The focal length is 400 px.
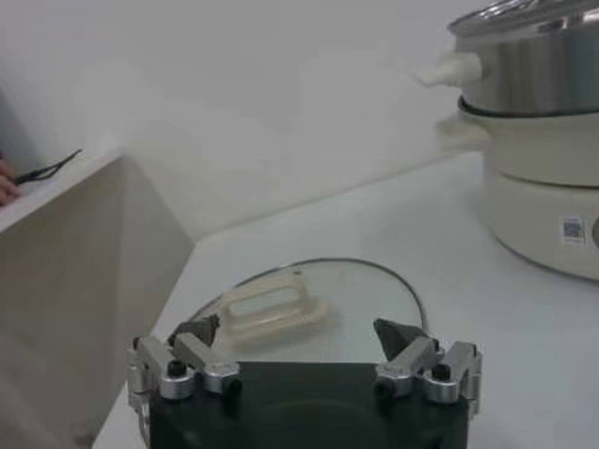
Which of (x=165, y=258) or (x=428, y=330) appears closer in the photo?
(x=428, y=330)

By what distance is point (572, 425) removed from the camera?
247mm

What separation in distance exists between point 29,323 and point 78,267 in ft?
0.62

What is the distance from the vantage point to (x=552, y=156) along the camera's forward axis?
0.30m

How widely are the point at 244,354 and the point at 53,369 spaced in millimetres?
696

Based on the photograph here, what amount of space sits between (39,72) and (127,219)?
0.27m

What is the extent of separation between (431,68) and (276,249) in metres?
0.32

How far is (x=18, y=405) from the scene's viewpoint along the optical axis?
89.3cm

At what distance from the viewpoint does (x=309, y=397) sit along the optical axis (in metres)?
0.14

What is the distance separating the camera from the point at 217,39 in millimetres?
601

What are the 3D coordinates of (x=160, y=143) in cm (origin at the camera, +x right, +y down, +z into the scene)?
(-23.4, -13.6, 66.5)

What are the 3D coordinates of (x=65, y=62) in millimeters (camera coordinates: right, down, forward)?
(-370, -255, 614)

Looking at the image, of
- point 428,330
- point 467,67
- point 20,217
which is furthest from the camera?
point 20,217

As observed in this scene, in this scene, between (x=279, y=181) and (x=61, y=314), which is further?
(x=61, y=314)

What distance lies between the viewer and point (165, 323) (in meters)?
0.49

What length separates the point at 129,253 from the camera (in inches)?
29.36

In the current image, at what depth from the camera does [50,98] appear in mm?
635
